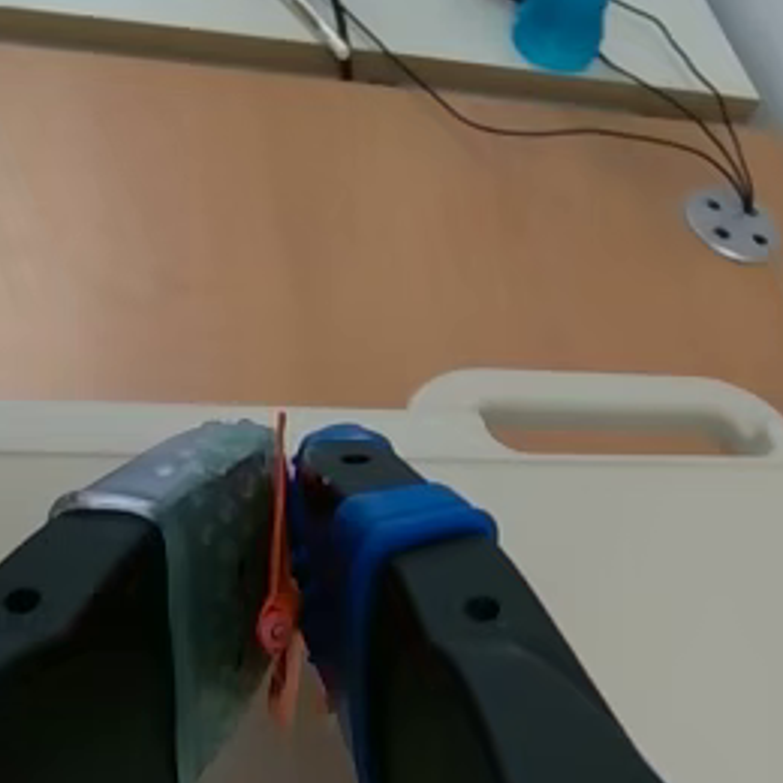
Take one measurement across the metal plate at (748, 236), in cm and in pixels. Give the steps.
True span ~ 6.8 cm
Edge pixels: (703, 193), (769, 259)
Span in the image = sqrt((769 - 703)**2 + (259 - 193)**2) = 93 px
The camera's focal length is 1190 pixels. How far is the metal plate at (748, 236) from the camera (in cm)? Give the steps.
Depth = focal length * true span / span in the image = 1190 * 6.8 / 93 = 87.0 cm
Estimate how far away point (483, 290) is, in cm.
71.5
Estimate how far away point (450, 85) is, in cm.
85.2
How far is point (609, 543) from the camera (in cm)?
34.5
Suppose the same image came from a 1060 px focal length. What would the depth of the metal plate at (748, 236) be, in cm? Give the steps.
Depth = focal length * true span / span in the image = 1060 * 6.8 / 93 = 77.5 cm
